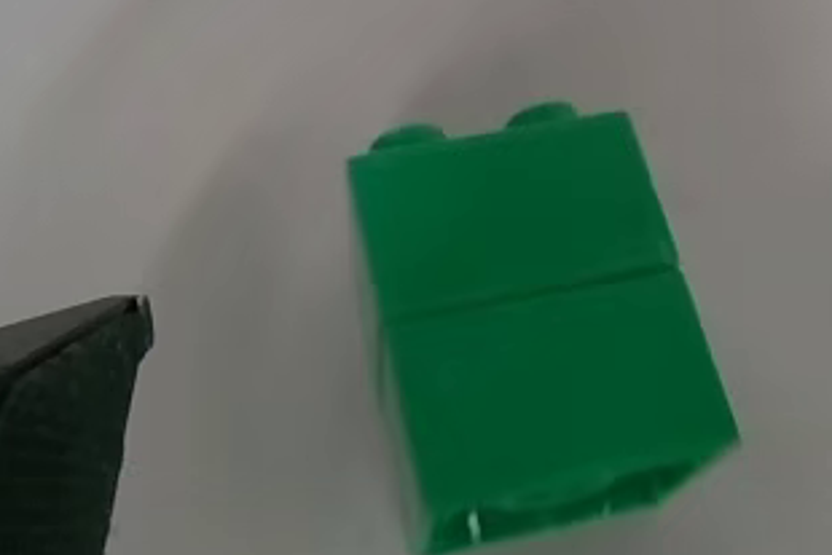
Prompt: Give me the width of the block located at [535, 325], please. Use metres. Digits only.
Response: 0.033

Prompt: How big is the block located at [535, 325] along its longest side? Use metres. Digits only.
Response: 0.047

Prompt: What's the distance to the block located at [535, 325] from the camera position? Use metres. Digits only.
Response: 0.107

